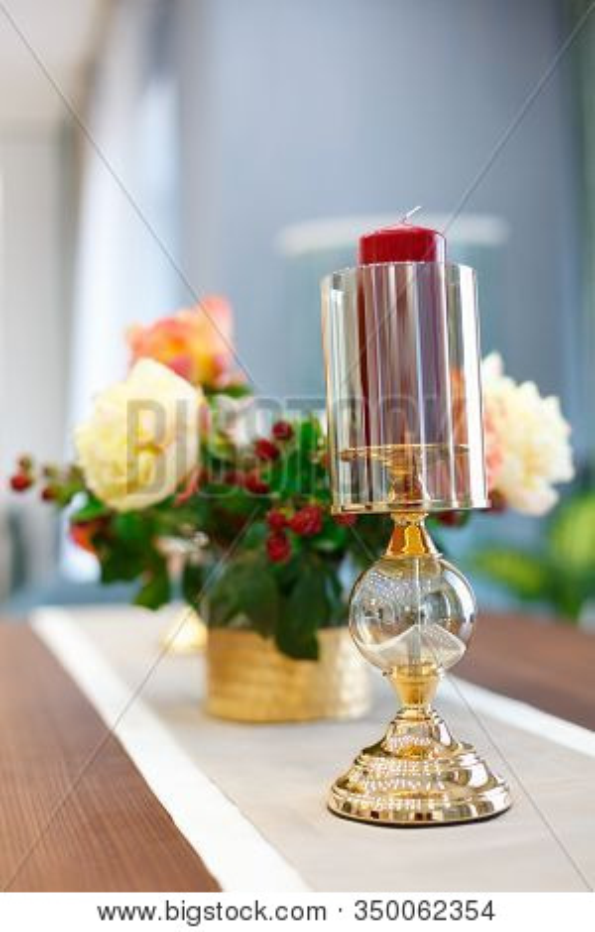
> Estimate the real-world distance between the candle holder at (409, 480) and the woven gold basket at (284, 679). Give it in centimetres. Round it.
About 38 cm
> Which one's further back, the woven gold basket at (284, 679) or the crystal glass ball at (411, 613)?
The woven gold basket
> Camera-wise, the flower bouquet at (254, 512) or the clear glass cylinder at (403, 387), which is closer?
The clear glass cylinder
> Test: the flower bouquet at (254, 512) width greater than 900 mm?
No
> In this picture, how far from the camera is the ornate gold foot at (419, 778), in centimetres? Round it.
About 120 cm
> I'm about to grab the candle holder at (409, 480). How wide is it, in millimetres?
About 94 mm
